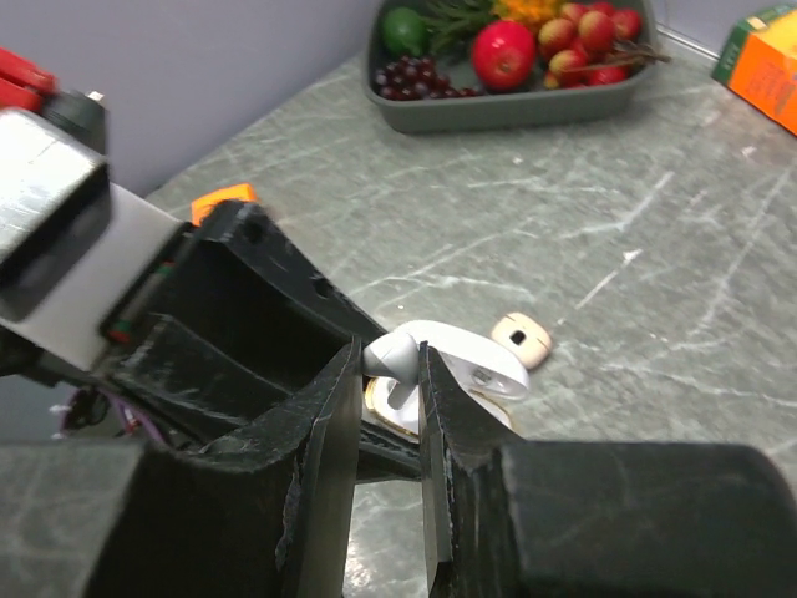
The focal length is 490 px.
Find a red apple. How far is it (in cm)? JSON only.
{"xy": [595, 28], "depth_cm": 55.7}
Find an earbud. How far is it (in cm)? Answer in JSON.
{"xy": [391, 355], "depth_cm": 14.4}
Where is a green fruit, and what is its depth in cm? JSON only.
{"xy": [405, 36], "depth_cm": 65.6}
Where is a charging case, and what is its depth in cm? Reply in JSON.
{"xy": [486, 368], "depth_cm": 16.5}
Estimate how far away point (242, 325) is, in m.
0.185
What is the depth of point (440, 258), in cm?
54.2
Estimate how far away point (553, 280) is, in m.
0.507
